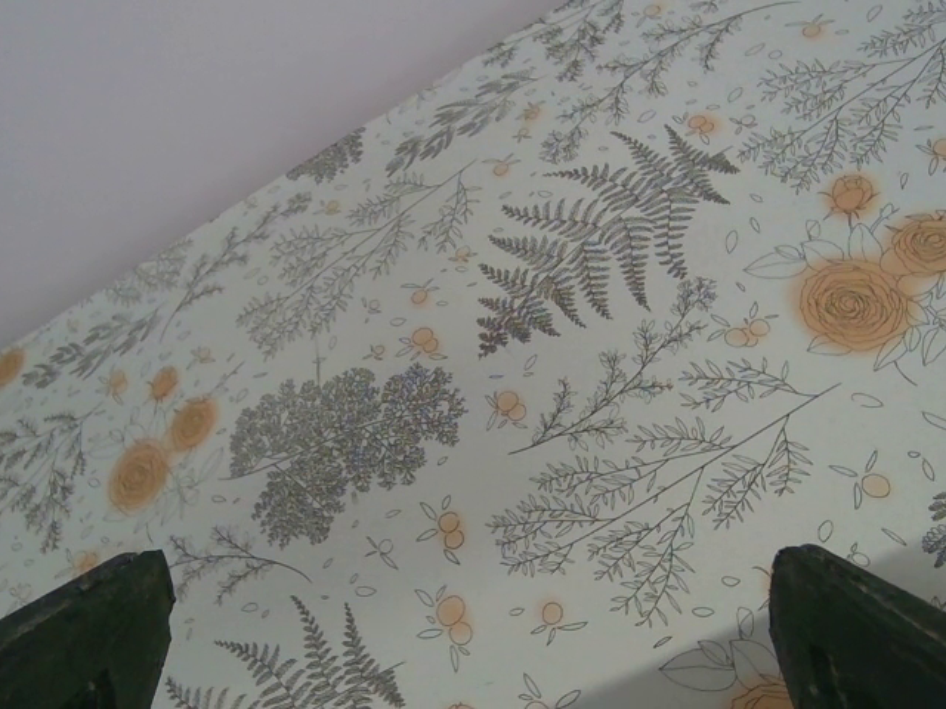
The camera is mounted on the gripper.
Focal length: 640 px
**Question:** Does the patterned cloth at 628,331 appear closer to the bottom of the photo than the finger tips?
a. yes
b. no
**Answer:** b

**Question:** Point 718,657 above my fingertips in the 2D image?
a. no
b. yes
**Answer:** a

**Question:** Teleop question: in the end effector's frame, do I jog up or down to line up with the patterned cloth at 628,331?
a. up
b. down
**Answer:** b

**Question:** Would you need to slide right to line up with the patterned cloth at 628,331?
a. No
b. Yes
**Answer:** b

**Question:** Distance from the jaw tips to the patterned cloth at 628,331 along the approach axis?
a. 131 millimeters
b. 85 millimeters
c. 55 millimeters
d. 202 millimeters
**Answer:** d

